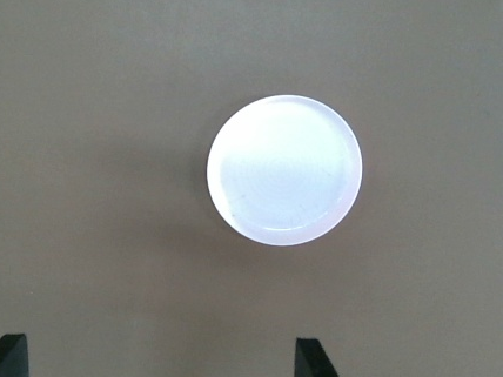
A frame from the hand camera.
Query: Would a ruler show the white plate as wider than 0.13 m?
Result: yes
